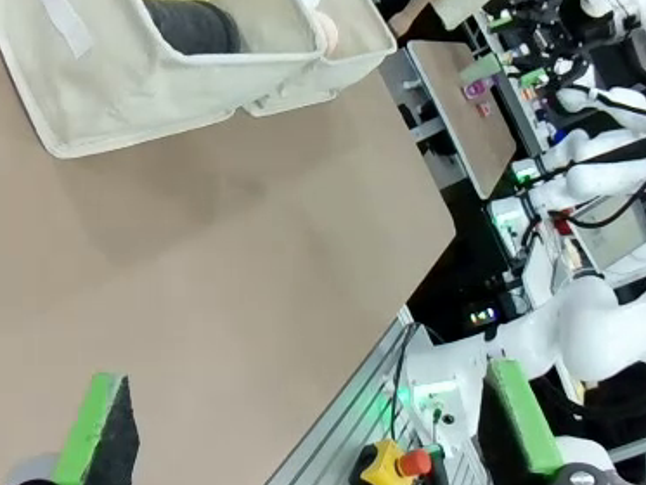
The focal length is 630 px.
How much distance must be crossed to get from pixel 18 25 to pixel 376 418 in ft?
2.608

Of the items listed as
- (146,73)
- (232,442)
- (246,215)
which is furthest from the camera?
(246,215)

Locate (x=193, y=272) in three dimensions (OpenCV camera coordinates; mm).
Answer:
(-112, 27, 537)

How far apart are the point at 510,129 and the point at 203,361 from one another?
2.872 m

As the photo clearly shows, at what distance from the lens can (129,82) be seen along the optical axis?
405 millimetres

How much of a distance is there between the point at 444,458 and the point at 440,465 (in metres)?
0.105

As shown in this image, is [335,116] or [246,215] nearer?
[246,215]

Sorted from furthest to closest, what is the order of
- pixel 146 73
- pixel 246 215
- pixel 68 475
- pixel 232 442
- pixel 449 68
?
pixel 449 68
pixel 246 215
pixel 232 442
pixel 146 73
pixel 68 475

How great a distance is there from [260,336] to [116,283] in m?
0.169

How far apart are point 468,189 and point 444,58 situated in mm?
580

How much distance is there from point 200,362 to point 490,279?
183.8 cm

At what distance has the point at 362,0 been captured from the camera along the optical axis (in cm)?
89.4

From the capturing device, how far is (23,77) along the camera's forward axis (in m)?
0.433

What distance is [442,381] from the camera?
108.3 centimetres

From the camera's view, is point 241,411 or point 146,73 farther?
point 241,411

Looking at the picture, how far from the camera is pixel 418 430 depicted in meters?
1.060

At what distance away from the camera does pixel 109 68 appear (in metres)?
0.404

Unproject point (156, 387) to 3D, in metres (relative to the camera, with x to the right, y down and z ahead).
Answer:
(-0.124, 0.110, 0.455)

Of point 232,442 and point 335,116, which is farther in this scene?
point 335,116

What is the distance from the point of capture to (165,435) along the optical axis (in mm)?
442

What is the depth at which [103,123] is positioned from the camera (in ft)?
1.430

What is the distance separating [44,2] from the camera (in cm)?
40.3

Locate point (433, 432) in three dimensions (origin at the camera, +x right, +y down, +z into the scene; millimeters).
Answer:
(197, 336, 1068)
